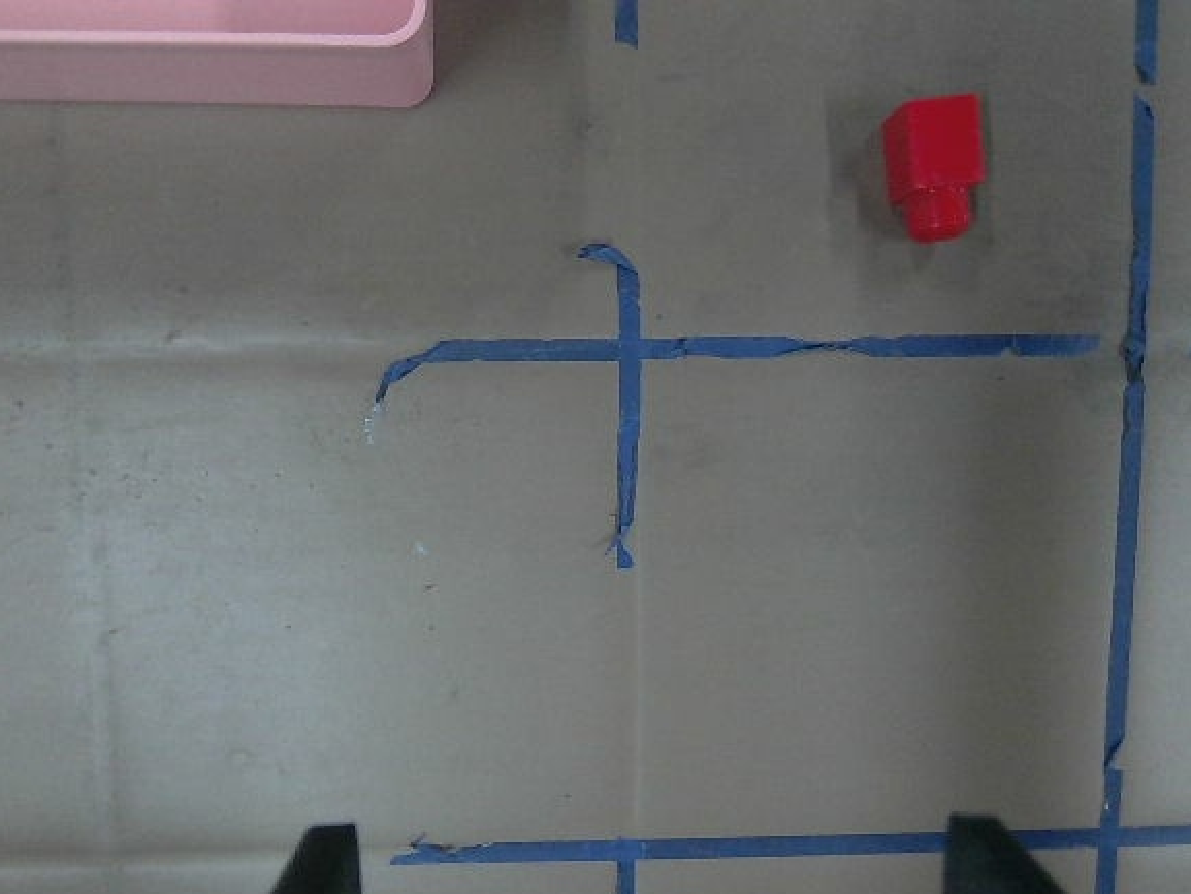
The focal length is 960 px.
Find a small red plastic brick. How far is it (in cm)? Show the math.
Location: (931, 135)
Edge pixels: (929, 100), (942, 240)
Apparent size = √((942 - 929)² + (240 - 100)²) = 141 px
Physical size ≈ 5.8 cm
Depth = focal length · physical size / apparent size = 960 · 5.8 / 141 = 39.5 cm
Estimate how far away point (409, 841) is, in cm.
46.1
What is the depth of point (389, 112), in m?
0.427
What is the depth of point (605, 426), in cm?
44.4
